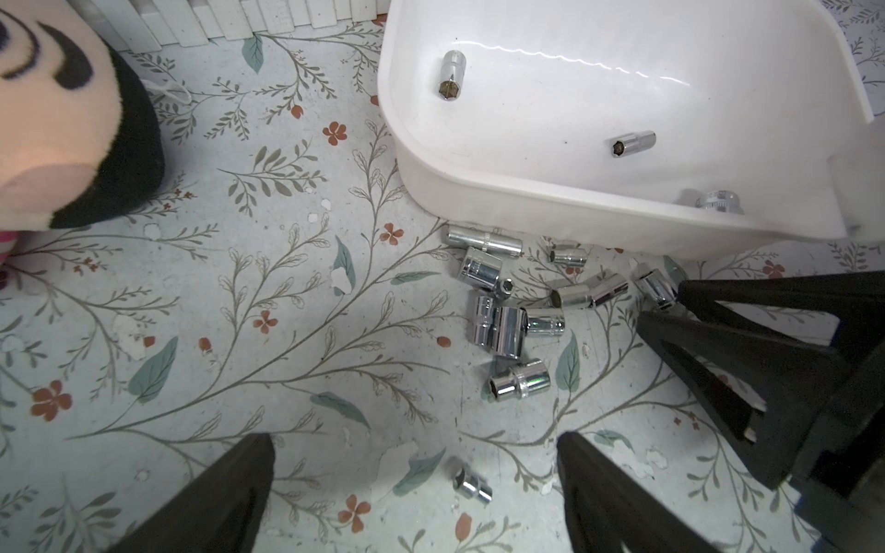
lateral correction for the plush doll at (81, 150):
Left
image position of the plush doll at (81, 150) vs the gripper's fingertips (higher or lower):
Higher
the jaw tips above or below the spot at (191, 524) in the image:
Above
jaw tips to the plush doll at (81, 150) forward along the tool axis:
7.2 cm
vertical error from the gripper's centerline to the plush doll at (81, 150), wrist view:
7.3 cm up
